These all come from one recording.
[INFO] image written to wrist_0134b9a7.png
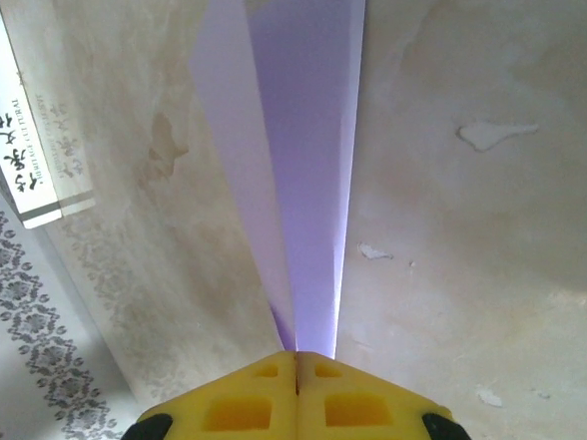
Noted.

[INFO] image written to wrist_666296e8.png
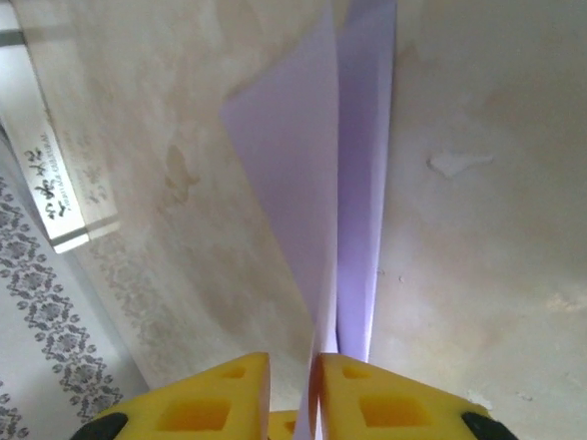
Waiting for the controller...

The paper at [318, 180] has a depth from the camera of 13.3 centimetres.
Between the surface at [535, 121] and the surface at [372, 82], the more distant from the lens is the surface at [372, 82].
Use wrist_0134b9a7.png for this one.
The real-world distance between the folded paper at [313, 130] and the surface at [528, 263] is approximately 6.9 centimetres.
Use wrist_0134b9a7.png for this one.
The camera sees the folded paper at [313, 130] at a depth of 12.2 centimetres.
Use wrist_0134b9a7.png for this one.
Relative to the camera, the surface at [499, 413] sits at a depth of 11.5 centimetres.
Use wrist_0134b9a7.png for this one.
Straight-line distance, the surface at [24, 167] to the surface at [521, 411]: 46.1 centimetres.
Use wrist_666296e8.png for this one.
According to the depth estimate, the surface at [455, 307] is 11.6 centimetres from the camera.
